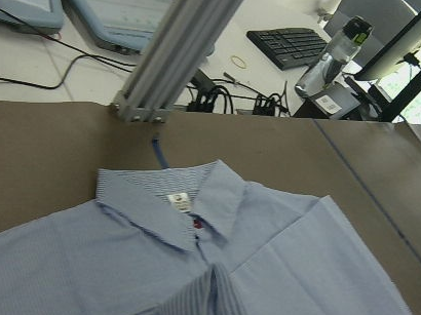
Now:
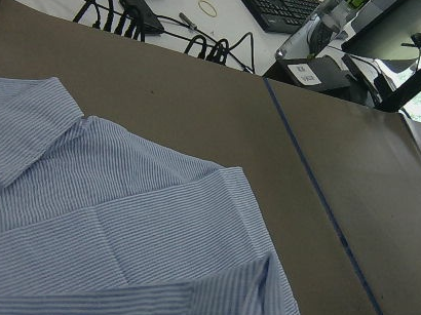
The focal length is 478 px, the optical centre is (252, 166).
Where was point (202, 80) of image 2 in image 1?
[281, 134]
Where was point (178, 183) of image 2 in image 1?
[300, 215]
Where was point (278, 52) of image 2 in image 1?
[297, 86]
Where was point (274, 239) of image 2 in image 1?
[365, 242]
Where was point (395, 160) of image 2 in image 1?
[412, 163]
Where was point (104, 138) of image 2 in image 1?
[256, 195]
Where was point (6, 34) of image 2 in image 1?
[176, 135]
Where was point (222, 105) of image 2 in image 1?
[299, 150]
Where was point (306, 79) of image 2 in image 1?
[330, 108]
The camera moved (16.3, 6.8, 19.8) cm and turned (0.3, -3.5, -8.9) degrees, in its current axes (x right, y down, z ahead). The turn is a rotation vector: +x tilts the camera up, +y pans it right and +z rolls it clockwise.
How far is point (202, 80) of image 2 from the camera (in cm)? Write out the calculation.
In image 1: (281, 134)
Lens distortion: small
Without the rotation = (281, 134) rotated by (-0.3, 3.5, 8.9) degrees = (315, 143)
Shift in x = 315 − 202 = 113 px
Pixels from centre = 315 − 252 = 63 px
Depth = (focal length × move right − pixels from centre × move ahead) / shift = (478 × 16.3 − 63 × 19.8) / 113 = (7791.4 − 1247.4) / 113 = 6544 / 113 = 57.9 cm
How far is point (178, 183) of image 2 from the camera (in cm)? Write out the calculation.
In image 1: (300, 215)
Lens distortion: small
Without the rotation = (300, 215) rotated by (-0.3, 3.5, 8.9) degrees = (321, 227)
Shift in x = 321 − 178 = 143 px
Pixels from centre = 321 − 252 = 69 px
Depth = (focal length × move right − pixels from centre × move ahead) / shift = (478 × 16.3 − 69 × 19.8) / 143 = (7791.4 − 1366.2) / 143 = 6425.2 / 143 = 44.9 cm
